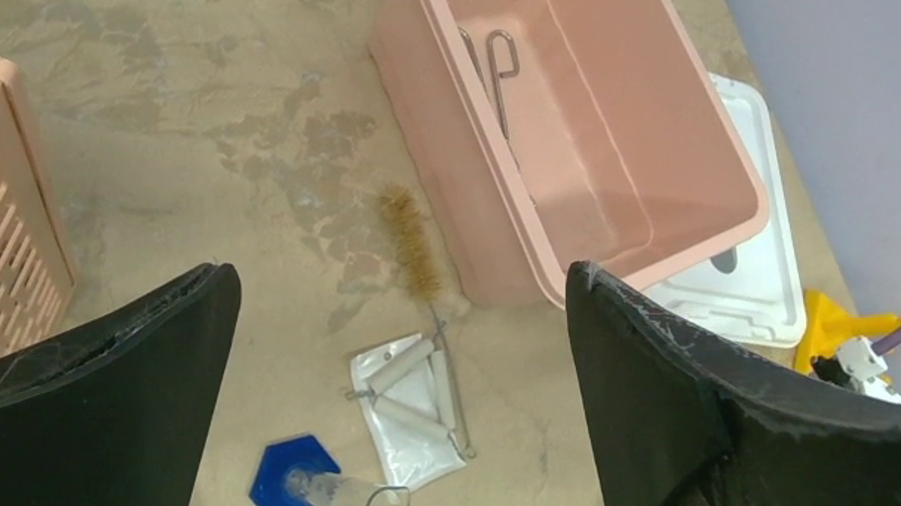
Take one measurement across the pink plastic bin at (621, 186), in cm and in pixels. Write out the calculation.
Physical span ~ 22.9 cm
Opposite edges: (407, 141), (685, 32)
Span in pixels = sqrt((685 - 407)**2 + (141 - 32)**2) = 299 px
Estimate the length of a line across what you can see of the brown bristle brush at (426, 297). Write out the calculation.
Physical span ~ 20.9 cm
Opposite edges: (394, 184), (472, 457)
Span in pixels = sqrt((472 - 394)**2 + (457 - 184)**2) = 284 px
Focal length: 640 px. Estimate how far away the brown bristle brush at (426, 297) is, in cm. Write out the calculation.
Distance = focal length * physical span / span in pixels = 640 * 20.9 / 284 = 47.1 cm
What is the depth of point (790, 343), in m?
0.607
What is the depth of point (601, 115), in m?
0.567
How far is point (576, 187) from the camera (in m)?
0.576
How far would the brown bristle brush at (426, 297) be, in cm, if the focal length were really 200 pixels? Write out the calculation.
Distance = focal length * physical span / span in pixels = 200 * 20.9 / 284 = 14.7 cm
